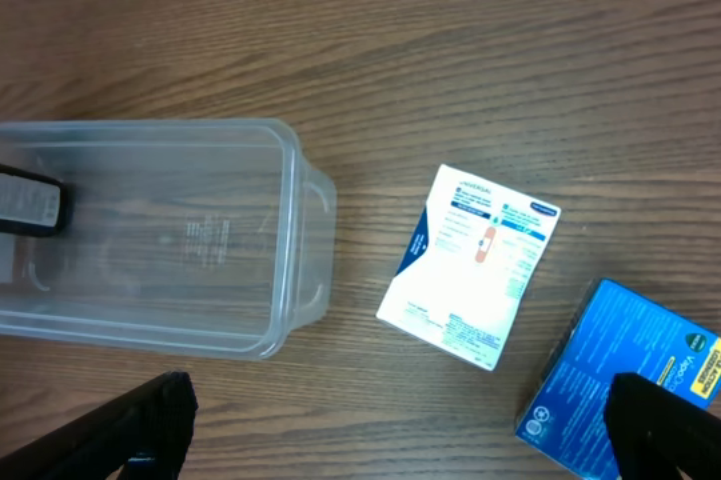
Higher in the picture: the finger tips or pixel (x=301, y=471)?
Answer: the finger tips
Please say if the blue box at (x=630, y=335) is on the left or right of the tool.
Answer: right
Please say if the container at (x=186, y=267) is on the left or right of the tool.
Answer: left
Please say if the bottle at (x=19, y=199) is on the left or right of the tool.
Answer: left
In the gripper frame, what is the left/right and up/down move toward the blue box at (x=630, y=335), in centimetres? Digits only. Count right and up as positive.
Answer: (13.9, -8.6)
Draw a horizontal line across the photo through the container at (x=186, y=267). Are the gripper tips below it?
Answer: yes
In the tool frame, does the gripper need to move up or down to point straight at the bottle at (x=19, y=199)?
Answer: down
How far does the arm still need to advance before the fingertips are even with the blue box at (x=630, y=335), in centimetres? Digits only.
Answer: 13.6
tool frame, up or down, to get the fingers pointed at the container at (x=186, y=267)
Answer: down
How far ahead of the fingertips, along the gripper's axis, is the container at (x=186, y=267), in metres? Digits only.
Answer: 0.239
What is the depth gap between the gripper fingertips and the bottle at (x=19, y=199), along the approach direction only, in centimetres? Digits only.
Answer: 25.1
